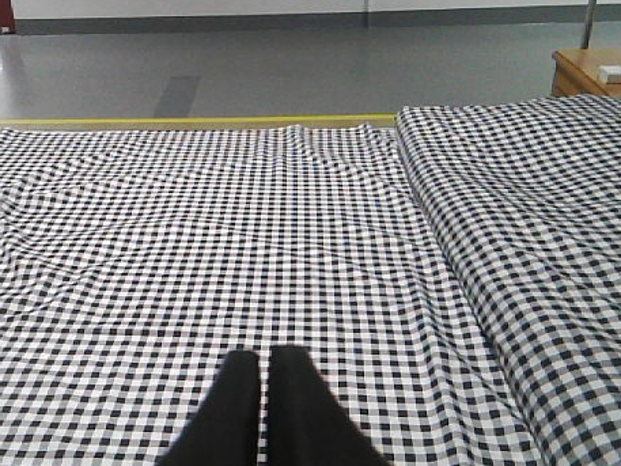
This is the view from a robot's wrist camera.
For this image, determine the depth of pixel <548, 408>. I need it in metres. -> 0.676 metres
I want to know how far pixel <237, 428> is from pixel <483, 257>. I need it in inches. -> 33.4 inches
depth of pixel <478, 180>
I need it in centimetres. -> 110.5 centimetres
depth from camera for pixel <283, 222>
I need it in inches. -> 43.4 inches
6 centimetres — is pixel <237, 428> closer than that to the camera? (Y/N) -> N
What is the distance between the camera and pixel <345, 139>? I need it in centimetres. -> 142.1 centimetres
